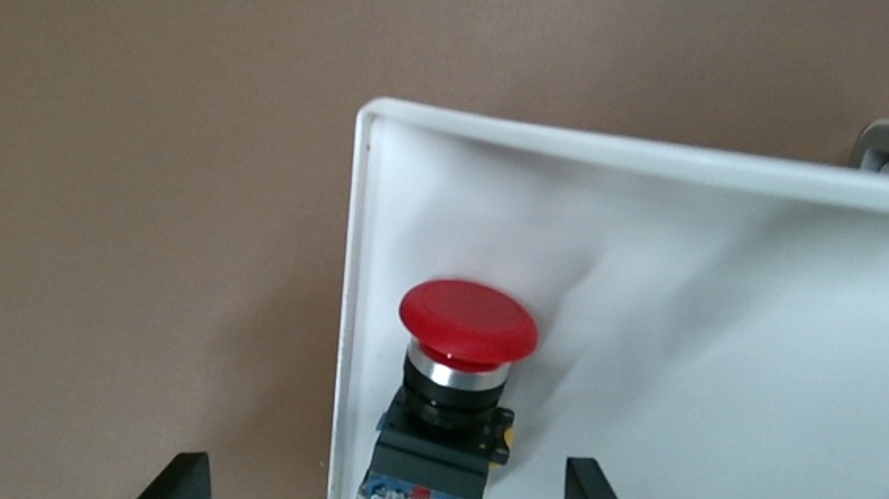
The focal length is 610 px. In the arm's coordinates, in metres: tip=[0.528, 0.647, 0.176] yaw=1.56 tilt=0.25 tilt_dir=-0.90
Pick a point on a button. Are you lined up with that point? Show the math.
Button: at (453, 415)
Going straight down, the gripper lands at: (400, 453)
Gap right in the picture: about 0.014 m
Gap up in the picture: about 0.009 m
Picture right, in the arm's axes = (cos(yaw), sin(yaw)) = (cos(1.56), sin(1.56)) = (0.011, 1.000)
Picture up, in the arm's axes = (-sin(yaw), cos(yaw)) = (-1.000, 0.011)
Move = gap right * picture right + gap up * picture up = 0.014 * (0.011, 1.000) + 0.009 * (-1.000, 0.011) = (-0.009, 0.014) m
Target = tip + move = (0.528, 0.647) + (-0.009, 0.014) = (0.519, 0.661) m
Distance to move = sqrt((-0.009)^2 + 0.014^2) = 0.017 m
Lined up (within 0.02 m)? 0.017 < 0.02, so yes
